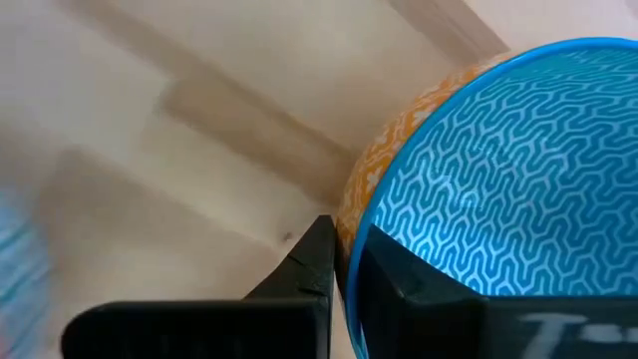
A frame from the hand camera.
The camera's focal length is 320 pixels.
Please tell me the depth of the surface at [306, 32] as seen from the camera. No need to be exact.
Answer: 0.12 metres
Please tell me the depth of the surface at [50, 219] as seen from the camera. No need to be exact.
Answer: 0.14 metres
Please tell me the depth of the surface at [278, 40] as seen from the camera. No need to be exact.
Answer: 0.12 metres
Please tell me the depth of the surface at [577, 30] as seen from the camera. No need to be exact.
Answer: 0.13 metres
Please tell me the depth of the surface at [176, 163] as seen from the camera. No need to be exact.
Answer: 0.13 metres
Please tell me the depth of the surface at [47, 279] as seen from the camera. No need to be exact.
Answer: 0.14 metres
